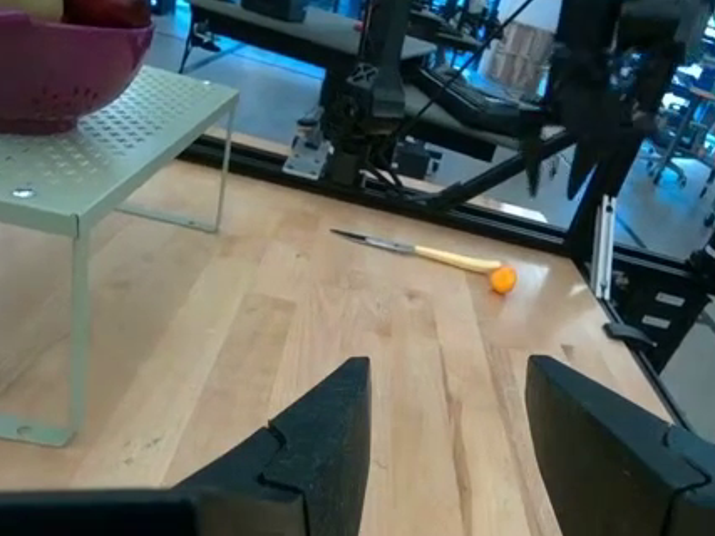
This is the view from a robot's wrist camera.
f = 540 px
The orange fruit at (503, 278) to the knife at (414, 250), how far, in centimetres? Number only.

11.6

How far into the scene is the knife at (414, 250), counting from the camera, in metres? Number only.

0.677

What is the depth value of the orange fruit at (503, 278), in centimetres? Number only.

63.2

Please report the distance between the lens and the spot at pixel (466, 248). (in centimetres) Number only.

73.5

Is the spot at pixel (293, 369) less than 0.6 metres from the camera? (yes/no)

yes

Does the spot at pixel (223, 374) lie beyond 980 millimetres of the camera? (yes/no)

no

